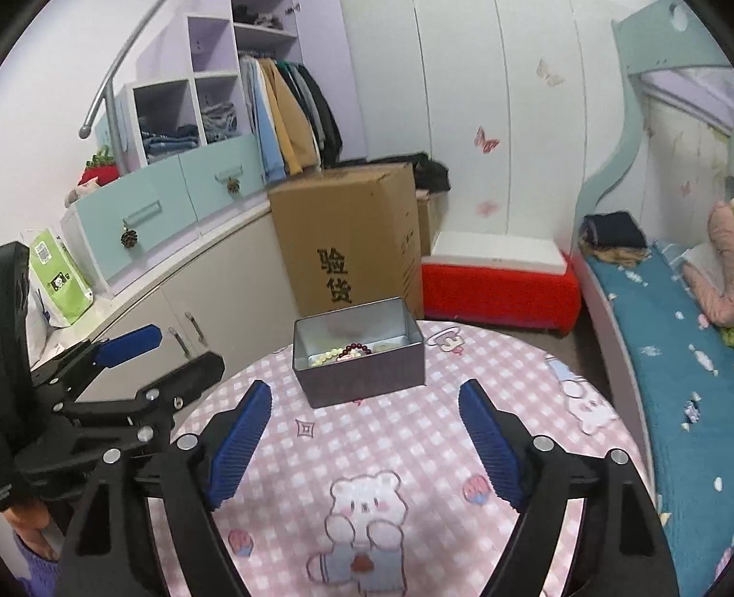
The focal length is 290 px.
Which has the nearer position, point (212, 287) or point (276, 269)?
point (212, 287)

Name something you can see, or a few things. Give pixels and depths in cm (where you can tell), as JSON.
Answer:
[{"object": "open wardrobe", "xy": [290, 118], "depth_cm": 100.0}, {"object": "green bag", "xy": [60, 279]}]

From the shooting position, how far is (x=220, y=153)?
0.85 m

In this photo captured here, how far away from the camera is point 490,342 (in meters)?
0.38

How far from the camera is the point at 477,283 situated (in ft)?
4.08

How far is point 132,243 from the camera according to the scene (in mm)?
594

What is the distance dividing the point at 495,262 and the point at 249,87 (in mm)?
1294

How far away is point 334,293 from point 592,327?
1.36 metres

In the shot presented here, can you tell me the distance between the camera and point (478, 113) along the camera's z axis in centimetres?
112.6

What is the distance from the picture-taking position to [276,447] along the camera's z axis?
0.942ft

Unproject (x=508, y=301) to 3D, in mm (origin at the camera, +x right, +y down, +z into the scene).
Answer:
(645, 12, 1232)

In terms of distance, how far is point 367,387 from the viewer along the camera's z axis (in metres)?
0.32

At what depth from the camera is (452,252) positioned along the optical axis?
131.7 cm

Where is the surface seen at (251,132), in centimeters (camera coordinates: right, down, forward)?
(-46.0, -66.9, 97.2)

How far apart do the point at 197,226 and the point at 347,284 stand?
56.6 cm

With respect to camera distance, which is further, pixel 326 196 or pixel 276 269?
pixel 276 269

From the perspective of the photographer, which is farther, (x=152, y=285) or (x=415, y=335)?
(x=152, y=285)

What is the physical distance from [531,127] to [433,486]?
148.5 centimetres
